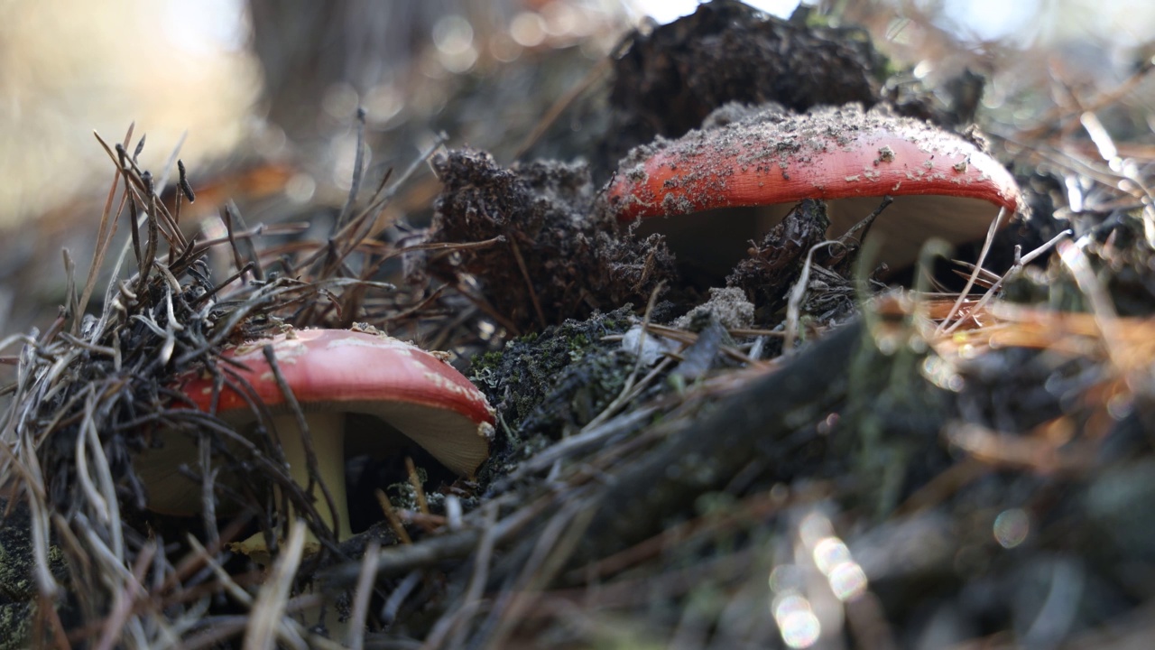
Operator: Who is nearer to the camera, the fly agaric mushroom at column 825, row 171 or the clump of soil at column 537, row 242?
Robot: fly agaric mushroom
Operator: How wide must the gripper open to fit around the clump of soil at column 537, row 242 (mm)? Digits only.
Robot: 67
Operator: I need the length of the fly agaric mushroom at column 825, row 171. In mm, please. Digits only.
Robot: 99
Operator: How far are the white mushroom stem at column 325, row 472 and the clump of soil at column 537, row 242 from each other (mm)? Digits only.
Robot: 95
